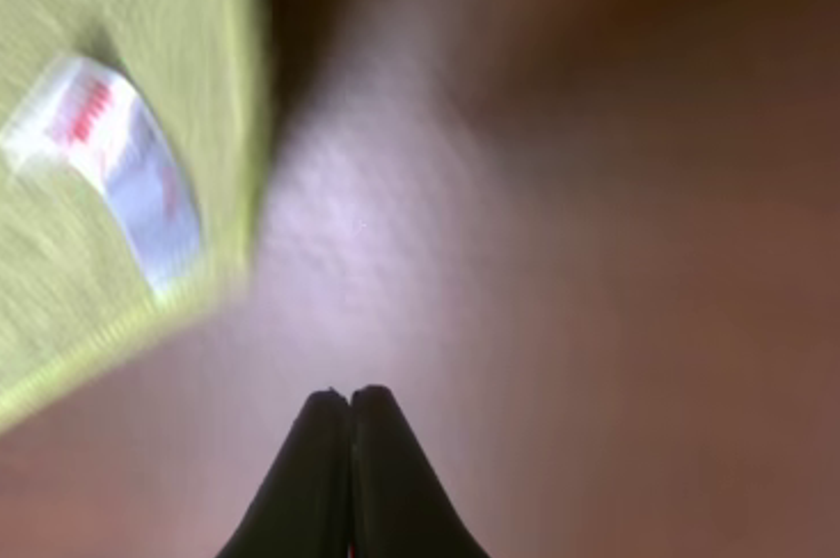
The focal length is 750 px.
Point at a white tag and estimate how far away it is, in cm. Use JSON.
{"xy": [83, 126], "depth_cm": 12.9}
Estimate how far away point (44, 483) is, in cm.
19.4
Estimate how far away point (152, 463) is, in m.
0.177
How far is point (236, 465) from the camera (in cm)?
17.0
